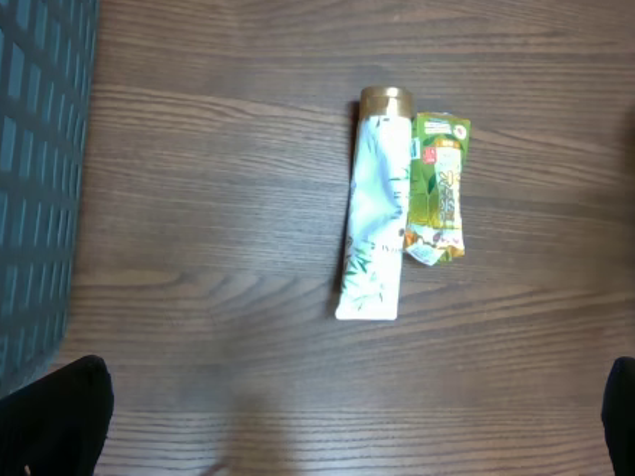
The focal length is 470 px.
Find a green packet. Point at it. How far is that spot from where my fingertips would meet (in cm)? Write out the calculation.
Where the fingertips would meet: pixel (345, 383), depth ≈ 9.5 cm
Green packet: pixel (439, 130), depth ≈ 43.2 cm
Forward = object depth - fingertip depth = 43.2 - 9.5 = 33.7 cm
Right of the fingertips ≈ 8.3 cm
Down from the fingertips ≈ -11.4 cm
Distance = √(forward² + right² + down²) = √(33.7² + 8.3² + (-11.4)²) = 36.5 cm
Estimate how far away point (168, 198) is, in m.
0.42
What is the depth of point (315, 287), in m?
0.44
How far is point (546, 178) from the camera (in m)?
0.50
